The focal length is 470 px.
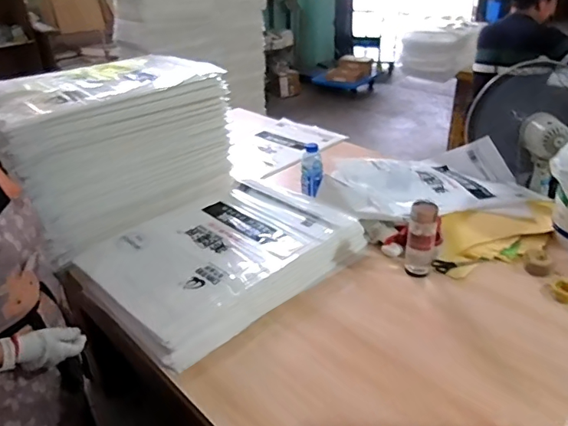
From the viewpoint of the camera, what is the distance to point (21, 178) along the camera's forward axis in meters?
1.119

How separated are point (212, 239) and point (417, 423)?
2.134ft

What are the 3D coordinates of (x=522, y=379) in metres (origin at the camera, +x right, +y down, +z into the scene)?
(0.449, 0.313, 0.899)

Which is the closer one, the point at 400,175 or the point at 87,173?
the point at 87,173

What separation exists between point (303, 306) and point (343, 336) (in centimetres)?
12.9

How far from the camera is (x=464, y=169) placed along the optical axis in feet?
5.376

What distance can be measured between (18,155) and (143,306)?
0.449 metres

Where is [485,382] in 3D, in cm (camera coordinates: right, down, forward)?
(38.4, 32.3, 91.2)

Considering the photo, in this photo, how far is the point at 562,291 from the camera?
108.4 cm

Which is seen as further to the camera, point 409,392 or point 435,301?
point 435,301

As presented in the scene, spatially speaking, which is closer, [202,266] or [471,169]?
[202,266]

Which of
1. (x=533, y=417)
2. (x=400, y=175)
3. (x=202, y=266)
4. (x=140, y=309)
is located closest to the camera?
(x=533, y=417)

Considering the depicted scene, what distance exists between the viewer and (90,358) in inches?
70.14

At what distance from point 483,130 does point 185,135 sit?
3.946ft

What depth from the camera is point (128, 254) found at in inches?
47.30

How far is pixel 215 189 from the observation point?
1580 millimetres

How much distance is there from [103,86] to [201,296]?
0.617 m

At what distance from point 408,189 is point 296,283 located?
57.7 cm

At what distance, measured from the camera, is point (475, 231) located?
131.7 centimetres

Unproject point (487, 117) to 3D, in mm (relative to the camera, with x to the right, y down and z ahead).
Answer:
(818, -383, 1871)

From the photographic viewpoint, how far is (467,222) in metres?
1.340

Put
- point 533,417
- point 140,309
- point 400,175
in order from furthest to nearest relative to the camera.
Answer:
point 400,175 > point 140,309 > point 533,417

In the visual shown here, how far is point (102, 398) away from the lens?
1.793m
